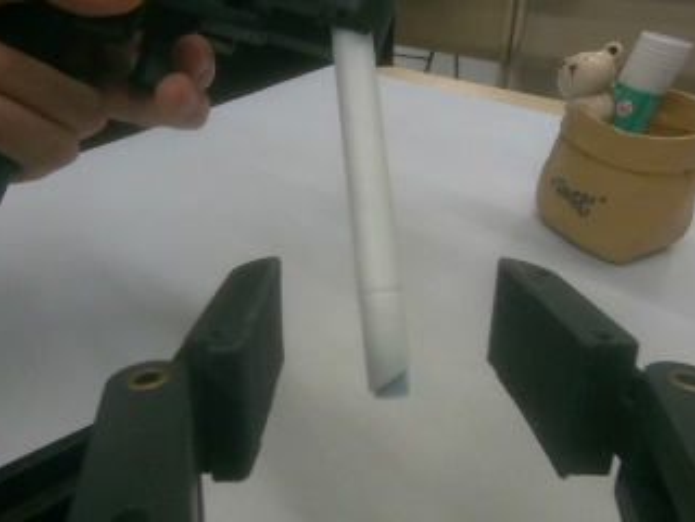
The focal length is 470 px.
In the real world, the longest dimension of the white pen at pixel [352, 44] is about 110 millimetres.
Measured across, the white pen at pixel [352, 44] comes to 12 millimetres.
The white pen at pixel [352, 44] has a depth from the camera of 147 millimetres.
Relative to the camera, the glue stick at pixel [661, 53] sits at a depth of 240 millimetres.
